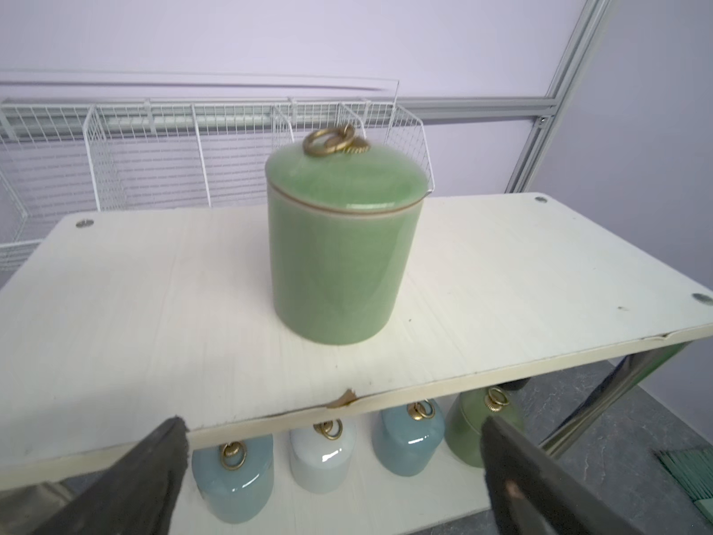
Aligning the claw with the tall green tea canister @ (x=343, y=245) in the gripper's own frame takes 7 mm right and 36 mm up.
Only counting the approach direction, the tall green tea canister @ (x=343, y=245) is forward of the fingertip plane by 57 mm.
